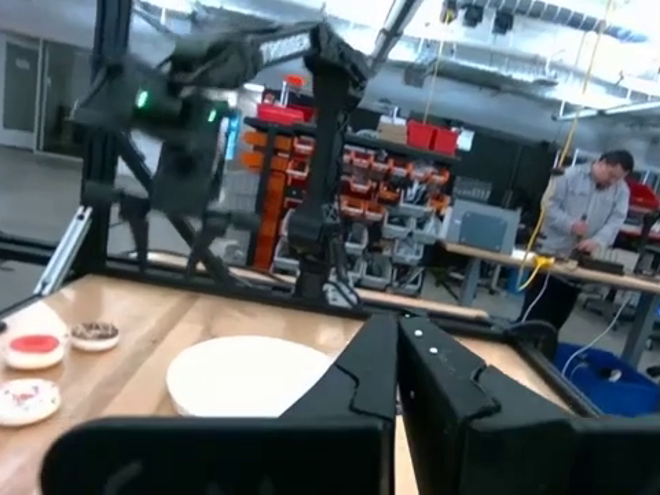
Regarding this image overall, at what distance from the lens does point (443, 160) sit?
2.43 m

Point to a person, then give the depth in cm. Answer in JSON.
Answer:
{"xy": [590, 213], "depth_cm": 238.3}

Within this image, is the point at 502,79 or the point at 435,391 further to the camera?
the point at 502,79

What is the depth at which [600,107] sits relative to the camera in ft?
14.99

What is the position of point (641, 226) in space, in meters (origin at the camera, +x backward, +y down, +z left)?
(-2.910, -0.147, -2.147)

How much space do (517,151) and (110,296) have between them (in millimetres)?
3939

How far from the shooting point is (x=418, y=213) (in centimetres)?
240.4

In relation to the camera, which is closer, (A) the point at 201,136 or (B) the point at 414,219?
(A) the point at 201,136

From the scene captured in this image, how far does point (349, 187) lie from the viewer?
2410 millimetres

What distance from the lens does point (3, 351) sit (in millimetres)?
454

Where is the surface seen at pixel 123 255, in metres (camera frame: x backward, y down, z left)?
(-0.752, 0.013, 0.344)

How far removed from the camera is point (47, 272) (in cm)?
62.0

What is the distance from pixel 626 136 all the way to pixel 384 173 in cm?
382.9

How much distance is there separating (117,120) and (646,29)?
468.9cm

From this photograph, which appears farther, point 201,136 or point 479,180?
point 479,180

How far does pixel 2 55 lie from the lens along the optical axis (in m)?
4.30

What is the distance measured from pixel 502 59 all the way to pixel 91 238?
15.633 ft

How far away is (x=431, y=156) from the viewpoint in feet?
7.89
